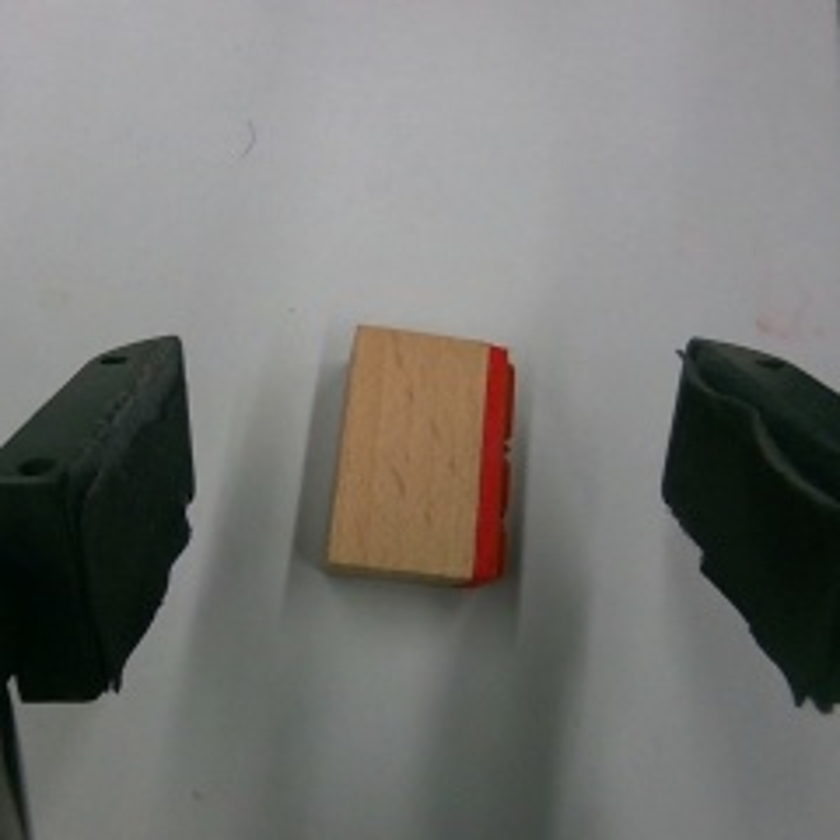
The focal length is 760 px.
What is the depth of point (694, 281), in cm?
14.0
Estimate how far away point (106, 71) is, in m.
0.138
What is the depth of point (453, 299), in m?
0.133
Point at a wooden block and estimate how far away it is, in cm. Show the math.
Pixel: (425, 421)
Edges: (413, 579), (440, 339)
Apparent size = √((440 − 413)² + (579 − 339)²) = 242 px
Physical size ≈ 3.6 cm
Distance = focal length × physical size / apparent size = 760 × 3.6 / 242 = 11.3 cm
